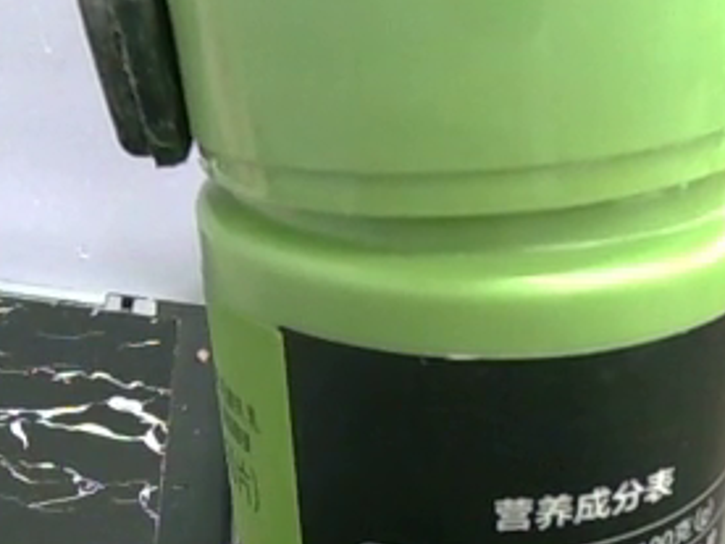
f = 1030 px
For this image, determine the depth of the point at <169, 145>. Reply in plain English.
That's 8.4 centimeters.

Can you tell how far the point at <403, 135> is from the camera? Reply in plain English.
6.7 centimeters or so.

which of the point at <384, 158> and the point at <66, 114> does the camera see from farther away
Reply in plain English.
the point at <66, 114>

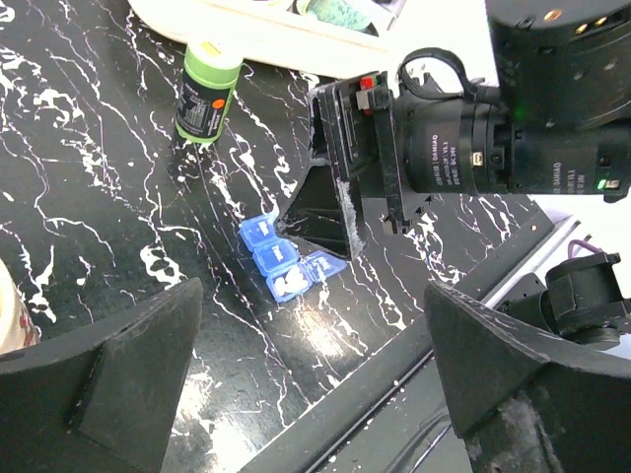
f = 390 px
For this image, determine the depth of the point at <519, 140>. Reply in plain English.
That's 18.4 centimeters.

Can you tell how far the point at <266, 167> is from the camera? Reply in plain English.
44.1 centimeters or so.

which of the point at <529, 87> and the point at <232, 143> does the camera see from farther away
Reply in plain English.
the point at <232, 143>

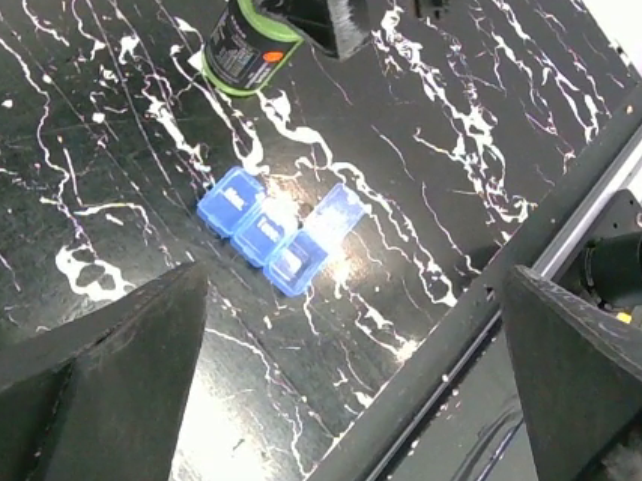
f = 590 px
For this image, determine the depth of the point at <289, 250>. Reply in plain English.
That's 37.7 centimeters.

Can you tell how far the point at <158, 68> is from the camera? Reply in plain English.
38.6 centimeters or so.

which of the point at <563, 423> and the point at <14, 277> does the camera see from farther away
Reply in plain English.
the point at <14, 277>

